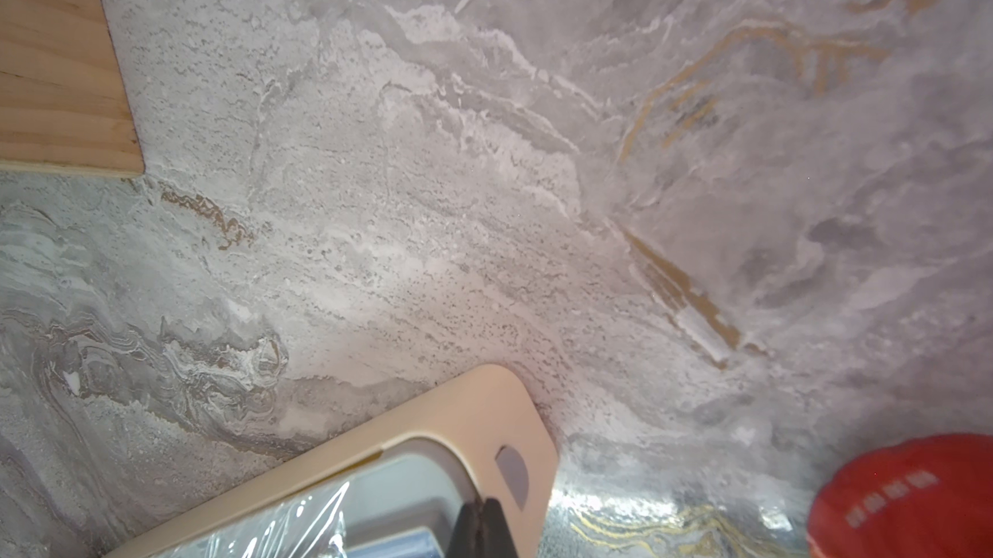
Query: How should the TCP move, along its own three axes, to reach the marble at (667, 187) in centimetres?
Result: 6.0 cm right, 6.4 cm up, 6.3 cm forward.
